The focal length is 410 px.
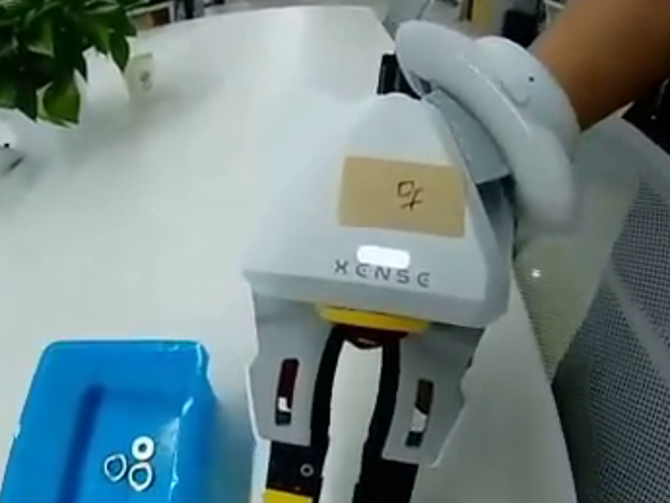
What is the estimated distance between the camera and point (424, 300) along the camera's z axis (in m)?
0.081

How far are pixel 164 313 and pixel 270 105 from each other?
41.0 cm

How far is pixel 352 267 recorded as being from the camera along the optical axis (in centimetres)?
8.1

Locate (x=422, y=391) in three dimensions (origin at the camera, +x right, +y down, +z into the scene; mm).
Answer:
(32, 50, 140)

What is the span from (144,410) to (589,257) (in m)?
0.375

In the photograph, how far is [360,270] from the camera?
80mm

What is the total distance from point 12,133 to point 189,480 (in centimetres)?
69.5

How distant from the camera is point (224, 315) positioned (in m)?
0.304

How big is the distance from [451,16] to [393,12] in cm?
417.3

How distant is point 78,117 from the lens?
1.607 feet

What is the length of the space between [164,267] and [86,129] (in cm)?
46.6

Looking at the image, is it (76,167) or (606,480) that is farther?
(76,167)

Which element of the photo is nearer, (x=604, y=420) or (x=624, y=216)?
(x=604, y=420)

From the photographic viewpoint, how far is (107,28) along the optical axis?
17.94 inches

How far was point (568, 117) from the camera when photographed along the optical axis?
7.9 centimetres

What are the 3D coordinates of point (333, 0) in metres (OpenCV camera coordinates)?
(-0.008, -3.473, 4.865)

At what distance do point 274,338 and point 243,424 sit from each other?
123 mm

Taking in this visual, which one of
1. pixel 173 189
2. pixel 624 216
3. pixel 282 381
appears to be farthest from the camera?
pixel 173 189

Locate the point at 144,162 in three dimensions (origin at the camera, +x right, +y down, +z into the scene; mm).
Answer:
(-246, -128, 493)

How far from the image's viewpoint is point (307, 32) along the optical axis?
104.9 cm

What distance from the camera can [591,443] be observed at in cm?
25.2

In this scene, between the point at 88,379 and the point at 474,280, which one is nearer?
the point at 474,280

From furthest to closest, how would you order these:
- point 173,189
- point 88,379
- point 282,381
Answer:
point 173,189 → point 88,379 → point 282,381
